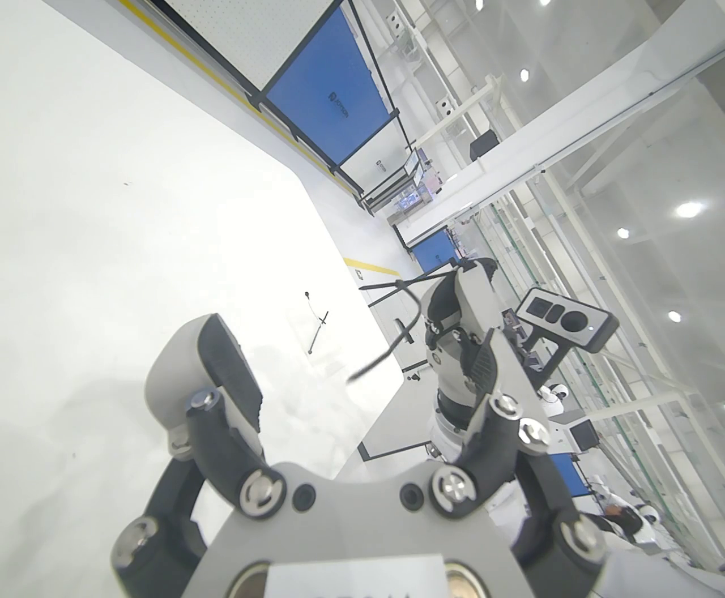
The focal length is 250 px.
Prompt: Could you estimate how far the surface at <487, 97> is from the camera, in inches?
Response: 137.5

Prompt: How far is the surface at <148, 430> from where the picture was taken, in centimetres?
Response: 17.2

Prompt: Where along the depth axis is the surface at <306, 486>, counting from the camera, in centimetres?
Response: 6.1

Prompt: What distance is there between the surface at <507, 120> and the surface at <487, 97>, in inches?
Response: 16.7

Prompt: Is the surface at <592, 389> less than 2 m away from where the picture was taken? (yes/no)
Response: No

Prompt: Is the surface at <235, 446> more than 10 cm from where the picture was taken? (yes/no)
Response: No

